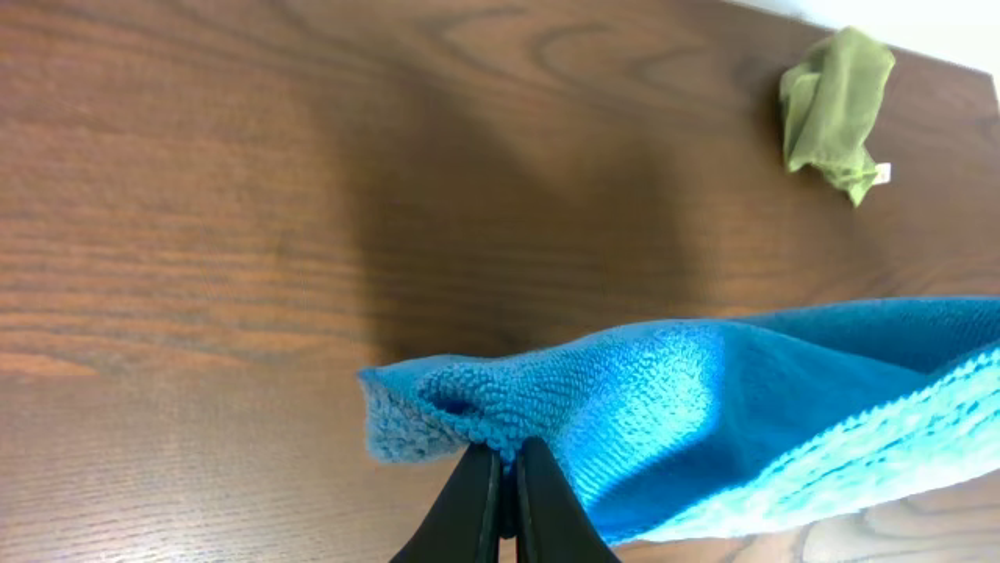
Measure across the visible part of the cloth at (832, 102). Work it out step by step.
Real size ~ 15.1 cm
Edge pixels: (821, 170), (844, 31)
Size in the image = sqrt((844 - 821)**2 + (170 - 31)**2) = 141 px
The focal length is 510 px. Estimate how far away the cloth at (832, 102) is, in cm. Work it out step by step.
Depth = focal length * real size / size in the image = 510 * 15.1 / 141 = 54.6 cm
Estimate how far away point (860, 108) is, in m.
0.528
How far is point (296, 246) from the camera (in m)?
0.330
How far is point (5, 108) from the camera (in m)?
0.280
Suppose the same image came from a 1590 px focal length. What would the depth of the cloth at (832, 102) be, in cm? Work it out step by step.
Depth = focal length * real size / size in the image = 1590 * 15.1 / 141 = 170.3 cm
